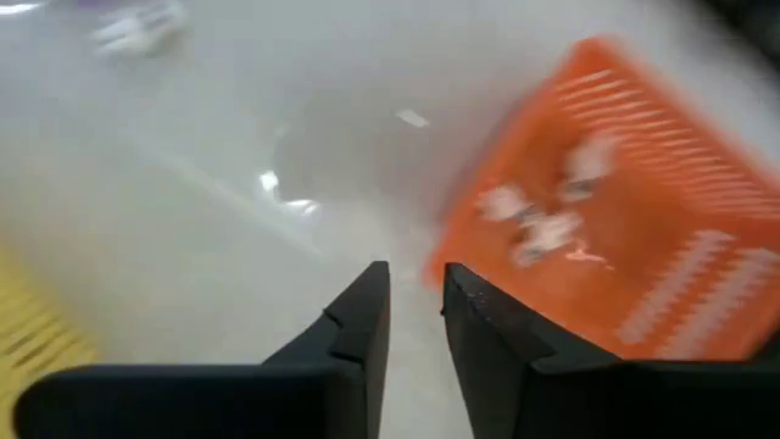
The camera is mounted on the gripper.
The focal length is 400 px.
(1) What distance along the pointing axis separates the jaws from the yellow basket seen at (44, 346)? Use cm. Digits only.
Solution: 5.8
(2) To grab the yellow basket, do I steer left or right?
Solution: left
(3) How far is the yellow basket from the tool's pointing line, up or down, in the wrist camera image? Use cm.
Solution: down 6.9
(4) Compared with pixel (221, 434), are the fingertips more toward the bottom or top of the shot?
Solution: top
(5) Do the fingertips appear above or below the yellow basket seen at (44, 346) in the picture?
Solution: above
